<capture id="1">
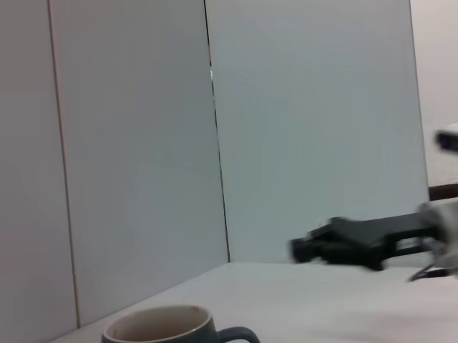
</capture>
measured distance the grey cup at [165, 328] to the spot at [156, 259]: 14.8 in
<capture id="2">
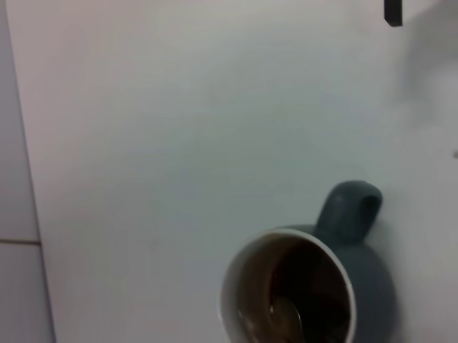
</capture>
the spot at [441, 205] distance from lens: 10.8 in
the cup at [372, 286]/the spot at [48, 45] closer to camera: the cup at [372, 286]
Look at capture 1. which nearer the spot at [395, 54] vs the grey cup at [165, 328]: the grey cup at [165, 328]
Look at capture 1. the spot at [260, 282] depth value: 28.8 in
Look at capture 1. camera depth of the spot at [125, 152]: 26.8 in
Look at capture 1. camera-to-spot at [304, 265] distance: 32.0 in
